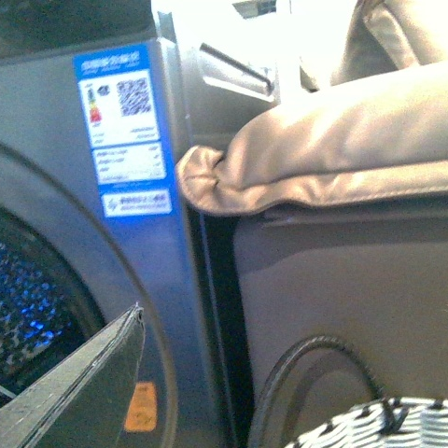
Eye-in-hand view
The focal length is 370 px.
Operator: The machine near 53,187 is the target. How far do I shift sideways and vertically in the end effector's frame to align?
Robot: left 0.191 meters / down 0.062 meters
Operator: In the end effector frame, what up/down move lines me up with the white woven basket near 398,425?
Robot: down 0.239 meters
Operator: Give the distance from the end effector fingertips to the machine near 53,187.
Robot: roughly 0.302 meters
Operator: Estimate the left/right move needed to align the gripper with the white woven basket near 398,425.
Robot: right 0.113 meters
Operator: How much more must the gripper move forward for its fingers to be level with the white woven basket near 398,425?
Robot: roughly 0.117 meters
